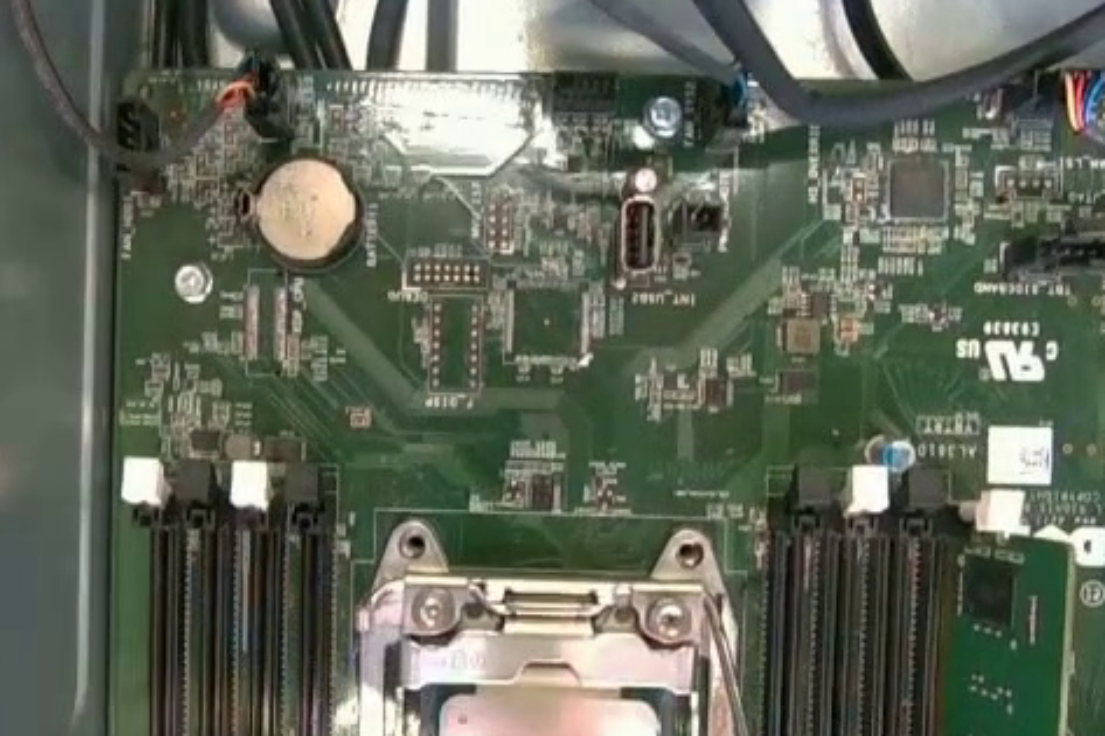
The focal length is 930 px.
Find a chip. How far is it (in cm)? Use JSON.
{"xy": [919, 176], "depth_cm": 18.5}
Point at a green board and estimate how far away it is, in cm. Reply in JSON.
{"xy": [477, 379], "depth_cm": 18.8}
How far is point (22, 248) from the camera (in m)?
0.158
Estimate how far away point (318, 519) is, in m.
0.178
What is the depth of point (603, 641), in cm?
18.1
